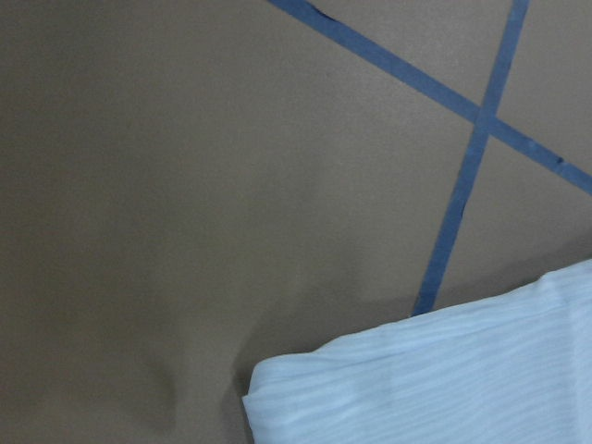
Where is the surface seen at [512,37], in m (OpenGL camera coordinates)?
(0.113, 0.098, -0.224)

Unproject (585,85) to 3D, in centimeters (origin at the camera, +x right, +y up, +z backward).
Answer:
(16.1, 7.8, -23.9)

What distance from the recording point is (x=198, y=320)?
0.17 m

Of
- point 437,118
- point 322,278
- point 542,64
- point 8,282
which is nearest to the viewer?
point 8,282

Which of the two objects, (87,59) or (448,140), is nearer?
(87,59)

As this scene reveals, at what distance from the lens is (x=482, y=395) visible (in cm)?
20.3

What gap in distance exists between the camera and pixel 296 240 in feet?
0.60

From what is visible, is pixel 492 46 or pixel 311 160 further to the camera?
pixel 492 46

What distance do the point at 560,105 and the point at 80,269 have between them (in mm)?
247

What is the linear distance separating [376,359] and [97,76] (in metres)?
0.16

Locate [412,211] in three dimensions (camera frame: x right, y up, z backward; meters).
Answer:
(0.053, 0.006, -0.199)

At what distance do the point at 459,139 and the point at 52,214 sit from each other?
180 mm

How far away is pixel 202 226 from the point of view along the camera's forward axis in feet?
0.56

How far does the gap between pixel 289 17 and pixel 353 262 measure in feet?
0.36

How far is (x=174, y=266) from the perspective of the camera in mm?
166

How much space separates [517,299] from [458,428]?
2.68 inches

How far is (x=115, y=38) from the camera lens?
0.16 meters

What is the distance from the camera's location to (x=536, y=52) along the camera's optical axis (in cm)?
22.9

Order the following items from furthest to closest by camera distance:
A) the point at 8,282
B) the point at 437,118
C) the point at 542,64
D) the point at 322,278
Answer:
the point at 542,64, the point at 437,118, the point at 322,278, the point at 8,282

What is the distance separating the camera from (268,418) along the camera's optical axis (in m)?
0.17

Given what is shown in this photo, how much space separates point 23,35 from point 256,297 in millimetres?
130

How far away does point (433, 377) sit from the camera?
193 mm

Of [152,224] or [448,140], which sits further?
[448,140]
